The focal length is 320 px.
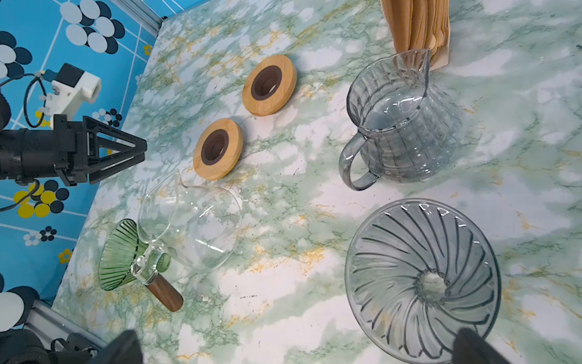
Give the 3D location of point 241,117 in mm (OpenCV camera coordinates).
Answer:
(-82, -106, 542)

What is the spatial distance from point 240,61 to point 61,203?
54.7cm

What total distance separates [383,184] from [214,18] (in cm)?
58.2

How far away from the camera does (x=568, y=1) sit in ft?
1.02

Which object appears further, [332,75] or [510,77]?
[332,75]

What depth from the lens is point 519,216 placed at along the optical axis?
280 mm

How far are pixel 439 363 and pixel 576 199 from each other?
0.588 ft

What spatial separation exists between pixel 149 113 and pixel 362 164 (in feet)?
1.83

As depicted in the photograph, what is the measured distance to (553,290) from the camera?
0.25 metres

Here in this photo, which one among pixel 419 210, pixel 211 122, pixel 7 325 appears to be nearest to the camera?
pixel 419 210

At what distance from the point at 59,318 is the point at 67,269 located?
0.10 metres

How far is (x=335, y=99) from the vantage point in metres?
0.44

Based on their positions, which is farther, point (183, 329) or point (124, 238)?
point (124, 238)

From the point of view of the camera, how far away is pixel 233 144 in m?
0.49

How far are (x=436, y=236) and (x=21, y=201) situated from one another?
0.84 meters

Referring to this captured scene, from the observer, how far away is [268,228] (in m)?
0.43

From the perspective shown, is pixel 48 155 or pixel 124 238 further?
pixel 124 238

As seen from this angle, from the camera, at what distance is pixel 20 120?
2.284ft

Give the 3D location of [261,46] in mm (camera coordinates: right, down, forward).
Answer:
(-53, -239, 580)

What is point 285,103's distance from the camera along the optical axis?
0.49 metres

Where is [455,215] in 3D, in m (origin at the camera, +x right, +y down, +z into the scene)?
(0.121, 0.023, 0.232)

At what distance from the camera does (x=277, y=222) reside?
428mm

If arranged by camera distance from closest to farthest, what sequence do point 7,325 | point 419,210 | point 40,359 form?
point 419,210 → point 40,359 → point 7,325
